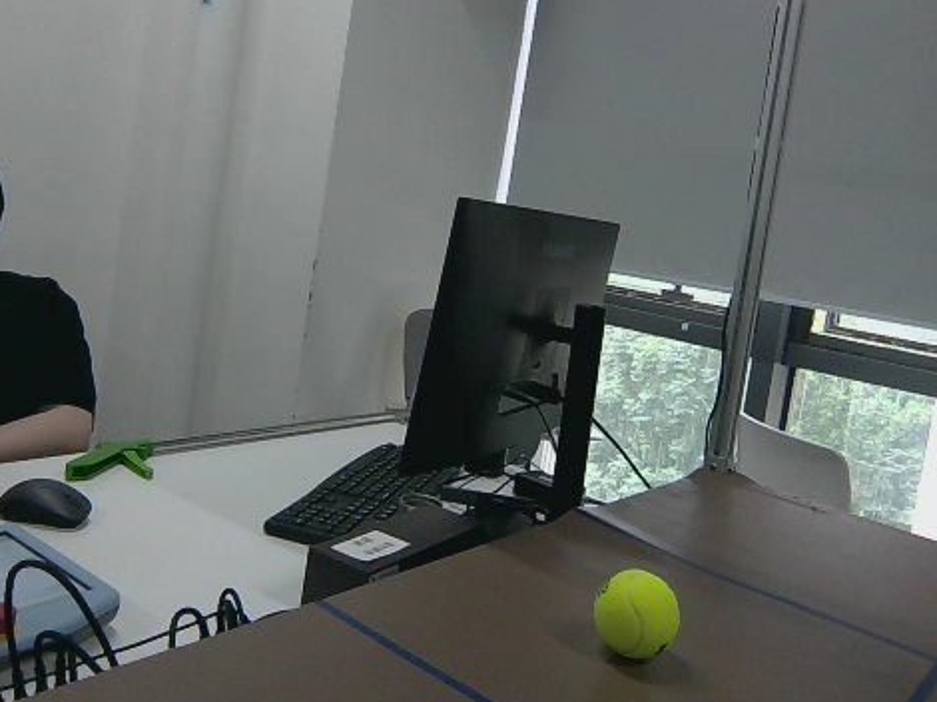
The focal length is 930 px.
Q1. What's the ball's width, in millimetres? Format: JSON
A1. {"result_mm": 66}

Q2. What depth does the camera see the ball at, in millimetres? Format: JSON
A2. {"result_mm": 728}

